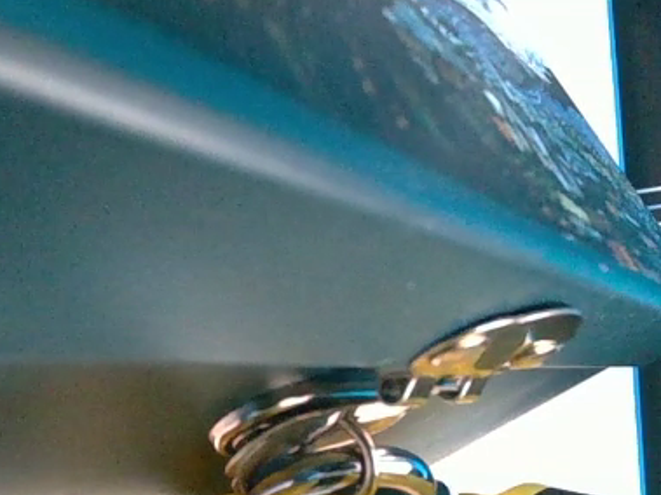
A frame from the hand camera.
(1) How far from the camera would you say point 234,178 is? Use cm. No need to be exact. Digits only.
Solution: 4
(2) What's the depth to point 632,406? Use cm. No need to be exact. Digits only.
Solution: 59
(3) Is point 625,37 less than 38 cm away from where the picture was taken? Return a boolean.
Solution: false
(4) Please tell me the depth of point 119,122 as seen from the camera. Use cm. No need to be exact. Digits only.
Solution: 3
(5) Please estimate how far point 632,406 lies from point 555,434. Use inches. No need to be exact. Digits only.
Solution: 9
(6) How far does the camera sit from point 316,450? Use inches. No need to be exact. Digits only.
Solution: 3
